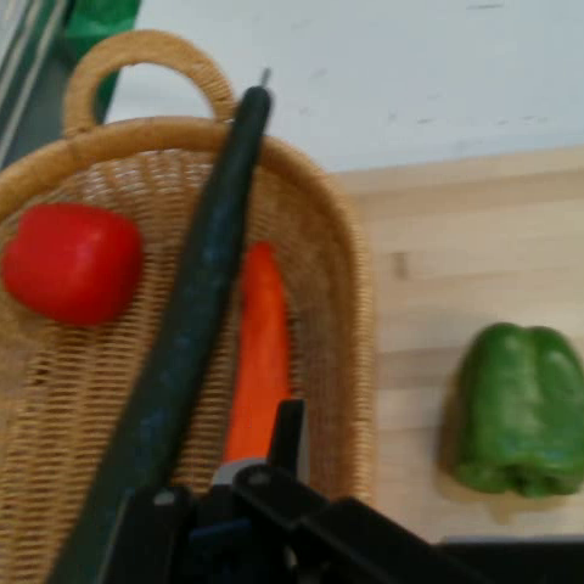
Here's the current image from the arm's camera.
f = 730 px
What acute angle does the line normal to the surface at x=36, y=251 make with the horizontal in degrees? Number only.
72
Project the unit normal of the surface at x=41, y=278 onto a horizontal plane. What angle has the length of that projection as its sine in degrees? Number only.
41
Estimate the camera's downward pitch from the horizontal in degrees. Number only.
55
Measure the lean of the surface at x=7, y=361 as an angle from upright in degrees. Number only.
50
